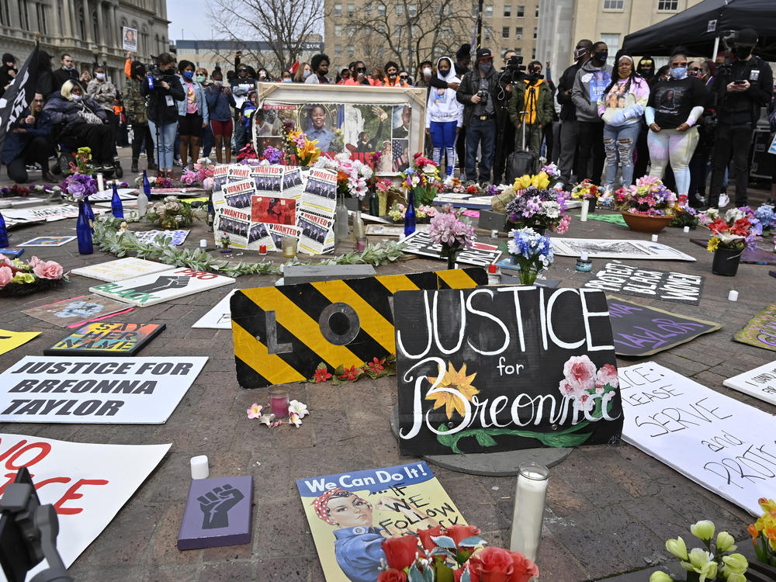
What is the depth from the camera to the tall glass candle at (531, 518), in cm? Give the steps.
Opposite edges: (536, 463), (523, 555)
Physical size parallel to the image plane ≈ 32.1 cm
Apparent size = √((536 - 523)² + (555 - 463)²) = 93 px
Focal length ≈ 560 px
Depth = focal length · physical size / apparent size = 560 · 32.1 / 93 = 193.3 cm
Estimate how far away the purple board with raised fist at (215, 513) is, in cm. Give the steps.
Opposite edges: (183, 513), (251, 513)
Physical size parallel to the image plane ≈ 26.3 cm
Apparent size = 251 - 183 = 68 px
Depth = focal length · physical size / apparent size = 560 · 26.3 / 68 = 216.6 cm
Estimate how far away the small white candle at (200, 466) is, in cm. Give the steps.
Opposite edges: (199, 455), (199, 479)
Physical size parallel to the image plane ≈ 10.3 cm
Apparent size = 479 - 455 = 24 px
Depth = focal length · physical size / apparent size = 560 · 10.3 / 24 = 240.3 cm
